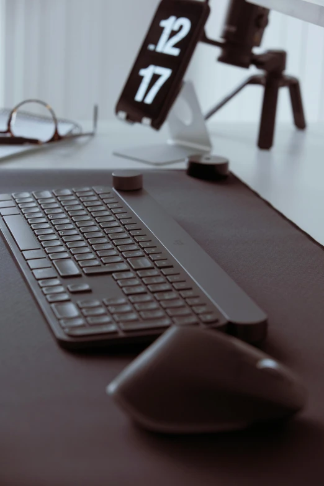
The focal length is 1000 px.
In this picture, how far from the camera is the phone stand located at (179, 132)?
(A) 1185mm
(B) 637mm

A

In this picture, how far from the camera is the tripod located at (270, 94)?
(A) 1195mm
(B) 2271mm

A

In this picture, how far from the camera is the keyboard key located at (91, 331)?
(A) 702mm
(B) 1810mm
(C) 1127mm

A

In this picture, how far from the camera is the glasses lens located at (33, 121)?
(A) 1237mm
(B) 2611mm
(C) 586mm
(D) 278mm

A

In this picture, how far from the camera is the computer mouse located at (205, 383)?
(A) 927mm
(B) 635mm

B

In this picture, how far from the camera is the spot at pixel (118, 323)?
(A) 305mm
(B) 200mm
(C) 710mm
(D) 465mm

C

